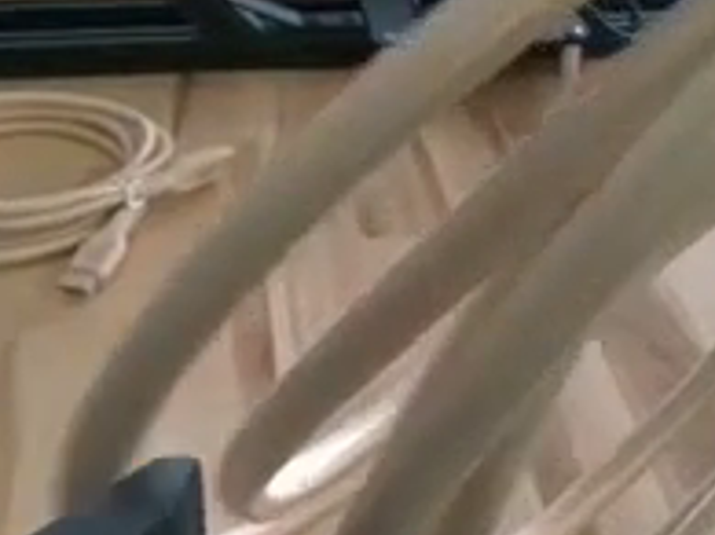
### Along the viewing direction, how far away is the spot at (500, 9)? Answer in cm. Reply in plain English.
The spot at (500, 9) sits 9.7 cm from the camera.

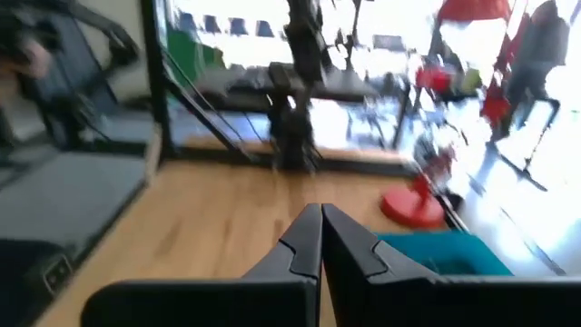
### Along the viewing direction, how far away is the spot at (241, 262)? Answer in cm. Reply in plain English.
The spot at (241, 262) sits 52.9 cm from the camera.

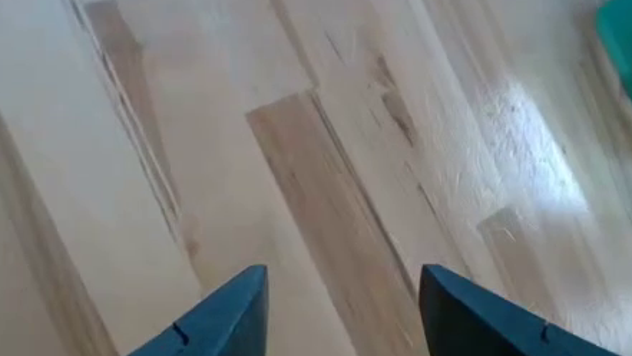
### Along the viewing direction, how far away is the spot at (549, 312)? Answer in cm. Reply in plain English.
The spot at (549, 312) sits 26.7 cm from the camera.

